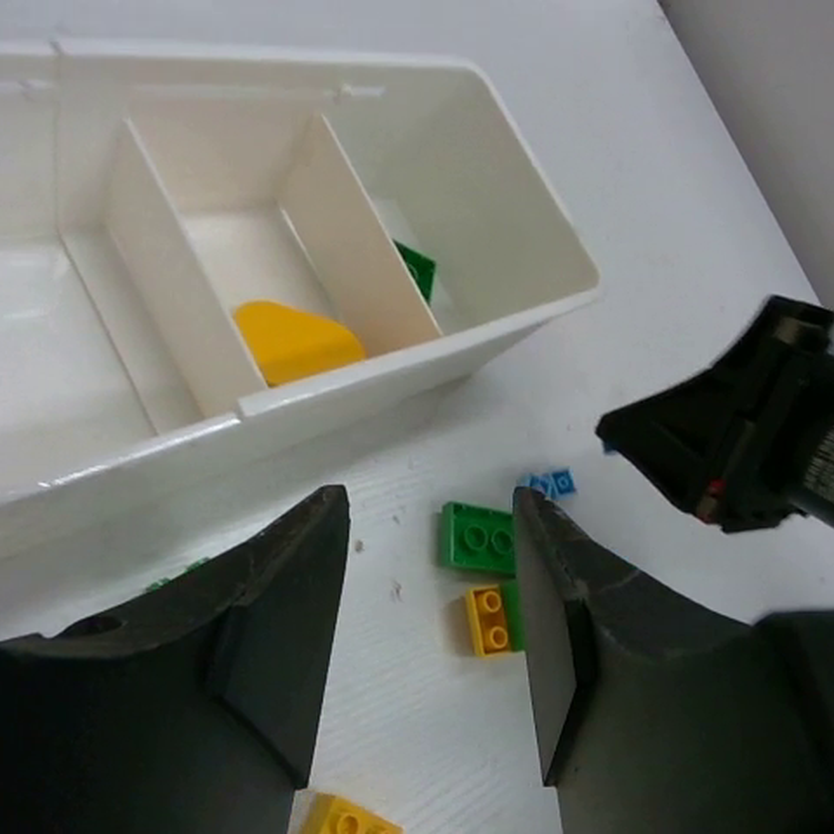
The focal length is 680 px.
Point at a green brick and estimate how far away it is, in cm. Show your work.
Position in the image: (475, 534)
Edges: (474, 571), (482, 509)
Span in pixels = √((482 - 474)² + (571 - 509)²) = 63 px
True span ≈ 3.2 cm
Depth = focal length × true span / span in pixels = 680 × 3.2 / 63 = 34.5 cm
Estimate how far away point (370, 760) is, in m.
0.28
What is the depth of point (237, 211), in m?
0.34
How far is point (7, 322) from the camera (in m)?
0.27
